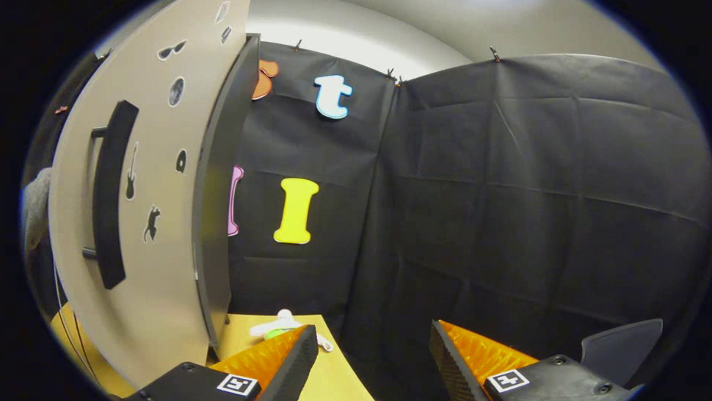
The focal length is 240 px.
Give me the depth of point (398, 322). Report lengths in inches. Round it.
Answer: Somewhere near 35 inches.
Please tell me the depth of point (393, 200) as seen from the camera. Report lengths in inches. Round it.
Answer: That's 41 inches.
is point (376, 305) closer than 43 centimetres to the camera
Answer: No
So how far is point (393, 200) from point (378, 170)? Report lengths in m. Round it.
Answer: Roughly 0.20 metres.
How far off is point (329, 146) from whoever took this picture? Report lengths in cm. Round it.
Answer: Around 104 centimetres.
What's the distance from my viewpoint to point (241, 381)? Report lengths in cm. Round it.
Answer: I'd estimate 6 centimetres.
